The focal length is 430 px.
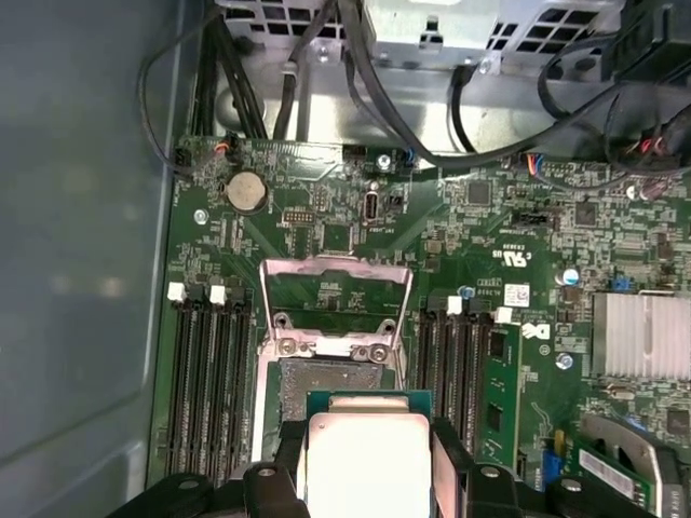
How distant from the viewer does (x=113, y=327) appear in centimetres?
18.1

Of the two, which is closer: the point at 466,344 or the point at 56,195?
the point at 56,195

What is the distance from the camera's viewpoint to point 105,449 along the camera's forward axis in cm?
18.0

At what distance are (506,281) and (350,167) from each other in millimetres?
102

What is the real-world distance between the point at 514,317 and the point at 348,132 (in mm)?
137

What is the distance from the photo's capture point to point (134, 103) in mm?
185

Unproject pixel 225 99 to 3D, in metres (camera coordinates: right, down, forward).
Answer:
(-0.068, -0.095, 0.247)

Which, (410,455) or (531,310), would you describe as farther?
(531,310)

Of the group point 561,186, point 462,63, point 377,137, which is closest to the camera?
point 462,63

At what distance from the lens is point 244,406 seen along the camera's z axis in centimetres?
21.8

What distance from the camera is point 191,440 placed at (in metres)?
0.216

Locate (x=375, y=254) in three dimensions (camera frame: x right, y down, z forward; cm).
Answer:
(1.7, -0.5, 22.5)

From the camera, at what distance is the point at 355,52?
0.164 metres

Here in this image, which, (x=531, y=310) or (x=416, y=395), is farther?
(x=531, y=310)

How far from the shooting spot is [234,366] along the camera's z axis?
0.218 m

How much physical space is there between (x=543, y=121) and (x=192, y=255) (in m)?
0.210

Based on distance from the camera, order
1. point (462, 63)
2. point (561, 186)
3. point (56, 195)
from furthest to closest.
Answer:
point (561, 186)
point (462, 63)
point (56, 195)

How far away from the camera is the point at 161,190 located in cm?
21.8

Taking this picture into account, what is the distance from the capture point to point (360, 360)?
217mm

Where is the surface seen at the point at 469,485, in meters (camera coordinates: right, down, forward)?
(0.030, 0.052, 0.100)

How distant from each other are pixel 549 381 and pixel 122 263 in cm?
21.5

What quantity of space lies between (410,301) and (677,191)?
157mm

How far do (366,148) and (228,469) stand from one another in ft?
0.591
